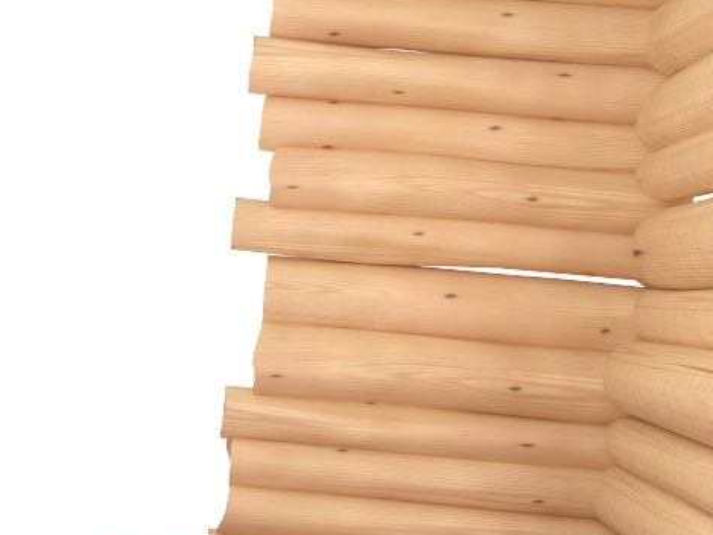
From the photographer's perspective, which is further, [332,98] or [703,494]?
[332,98]

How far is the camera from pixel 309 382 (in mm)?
8207

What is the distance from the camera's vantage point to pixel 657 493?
289 inches

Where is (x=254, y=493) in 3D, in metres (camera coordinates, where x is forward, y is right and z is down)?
(8.25, -0.63, 1.39)

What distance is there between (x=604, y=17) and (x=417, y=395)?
2.53 metres

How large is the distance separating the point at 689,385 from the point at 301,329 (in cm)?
266

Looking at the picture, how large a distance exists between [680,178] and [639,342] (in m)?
1.13

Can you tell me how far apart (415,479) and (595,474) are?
43.1 inches

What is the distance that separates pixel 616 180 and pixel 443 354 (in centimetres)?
148

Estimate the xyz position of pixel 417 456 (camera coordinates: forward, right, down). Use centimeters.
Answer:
(833, 37, 117)

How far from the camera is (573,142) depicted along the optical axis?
27.3 ft

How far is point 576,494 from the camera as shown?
8326 millimetres

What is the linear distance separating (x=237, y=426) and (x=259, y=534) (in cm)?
68

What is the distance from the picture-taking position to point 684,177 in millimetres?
7423

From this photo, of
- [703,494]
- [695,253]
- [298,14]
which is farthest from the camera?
[298,14]

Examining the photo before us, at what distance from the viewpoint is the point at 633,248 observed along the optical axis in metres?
8.36

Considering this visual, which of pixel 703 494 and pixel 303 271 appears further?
pixel 303 271

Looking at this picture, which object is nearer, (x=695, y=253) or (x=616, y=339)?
(x=695, y=253)

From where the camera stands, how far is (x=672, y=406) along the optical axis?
6.66 m

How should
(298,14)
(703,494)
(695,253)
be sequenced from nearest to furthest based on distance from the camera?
(703,494) → (695,253) → (298,14)

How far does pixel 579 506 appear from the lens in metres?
8.34

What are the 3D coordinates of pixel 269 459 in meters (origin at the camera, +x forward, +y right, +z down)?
(8.25, -0.53, 1.19)

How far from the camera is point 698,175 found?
7.18 m
